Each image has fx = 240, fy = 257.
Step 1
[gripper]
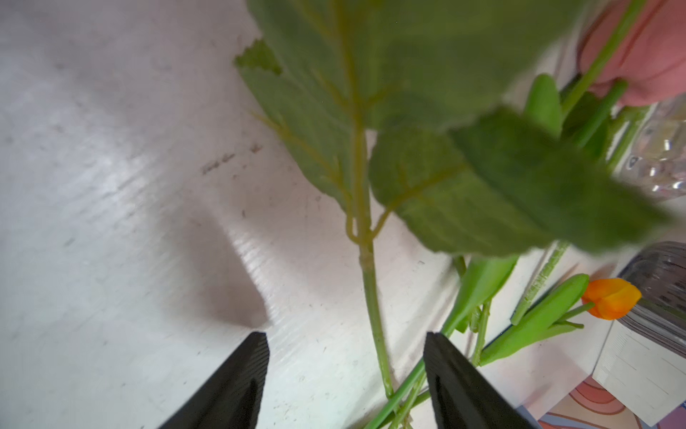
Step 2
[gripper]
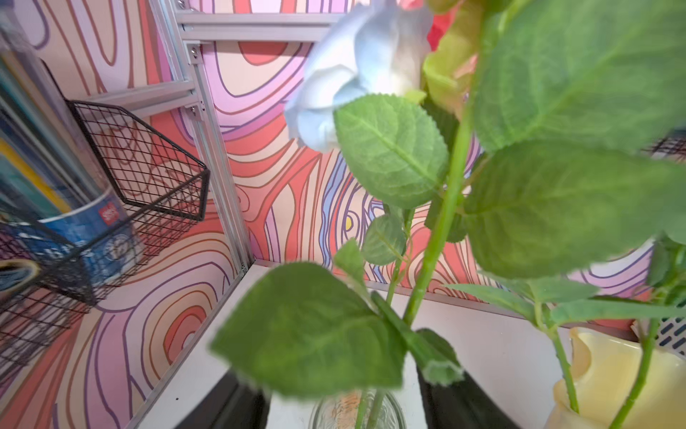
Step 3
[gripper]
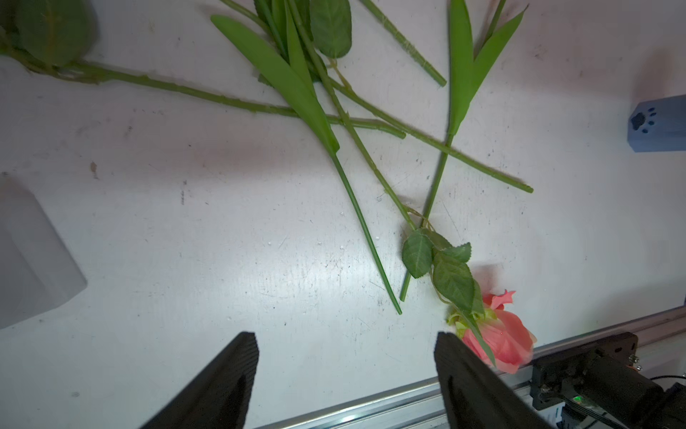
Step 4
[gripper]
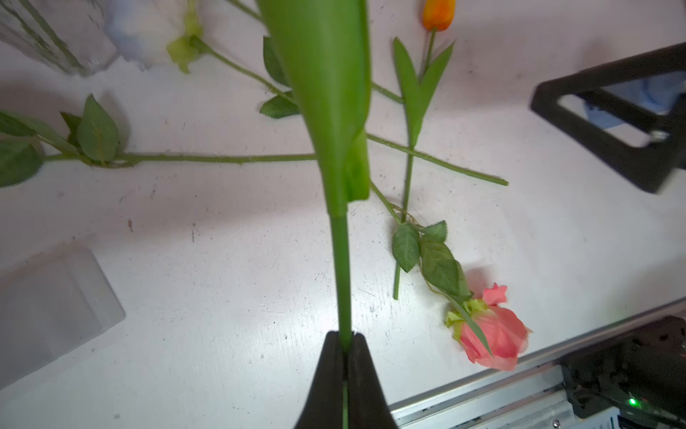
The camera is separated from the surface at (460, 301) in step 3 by 21.7 cm.
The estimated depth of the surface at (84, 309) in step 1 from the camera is 7.2 cm.
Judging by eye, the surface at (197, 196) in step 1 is 7.0 cm from the camera.
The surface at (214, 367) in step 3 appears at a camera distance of 7.4 cm.
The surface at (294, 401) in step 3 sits 23.8 cm from the camera.
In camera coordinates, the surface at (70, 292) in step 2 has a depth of 19.3 cm.
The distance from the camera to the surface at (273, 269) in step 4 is 24.8 cm.
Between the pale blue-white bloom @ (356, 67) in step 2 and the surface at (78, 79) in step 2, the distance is 38.8 cm.
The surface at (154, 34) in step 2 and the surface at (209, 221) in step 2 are 31.0 cm apart.
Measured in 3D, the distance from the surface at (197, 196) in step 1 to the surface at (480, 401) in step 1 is 9.3 cm.
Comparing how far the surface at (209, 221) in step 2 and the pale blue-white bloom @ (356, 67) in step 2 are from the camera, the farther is the surface at (209, 221) in step 2.
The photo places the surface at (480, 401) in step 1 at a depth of 6.1 cm.
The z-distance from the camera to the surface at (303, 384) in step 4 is 25.0 cm.
